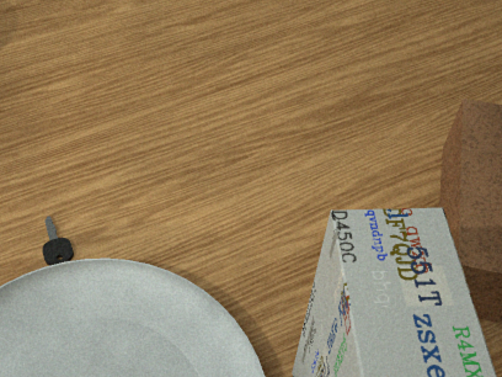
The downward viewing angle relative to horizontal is 51°.
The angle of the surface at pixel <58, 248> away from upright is 90°.
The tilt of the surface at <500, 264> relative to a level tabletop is 0°.
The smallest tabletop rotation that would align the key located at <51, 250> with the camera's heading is 26°.
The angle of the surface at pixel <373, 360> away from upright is 90°.
